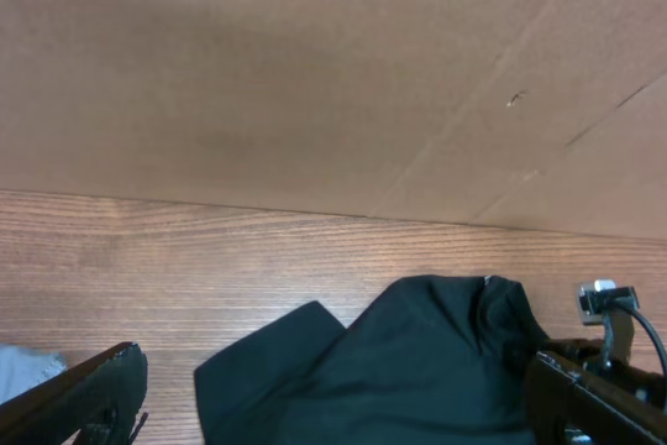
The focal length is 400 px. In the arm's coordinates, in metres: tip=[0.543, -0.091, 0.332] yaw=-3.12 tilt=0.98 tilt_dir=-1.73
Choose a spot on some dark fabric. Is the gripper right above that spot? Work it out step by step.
Dark fabric: pixel (404, 378)
Going straight down, the gripper lands at: (243, 420)
Gap right in the picture: about 0.167 m
Gap up in the picture: about 0.044 m
Picture right, in the arm's axes = (cos(yaw), sin(yaw)) = (cos(-3.12), sin(-3.12)) = (-1.000, -0.022)
Picture up, in the arm's axes = (-sin(yaw), cos(yaw)) = (0.022, -1.000)
Move = gap right * picture right + gap up * picture up = 0.167 * (-1.000, -0.022) + 0.044 * (0.022, -1.000) = (-0.166, -0.048) m
Goal = tip + move = (0.543, -0.091) + (-0.166, -0.048) = (0.377, -0.139) m
Length of the move = sqrt((-0.166)^2 + (-0.048)^2) = 0.173 m
Lined up (within 0.02 m)? 0.173 >= 0.02, so no
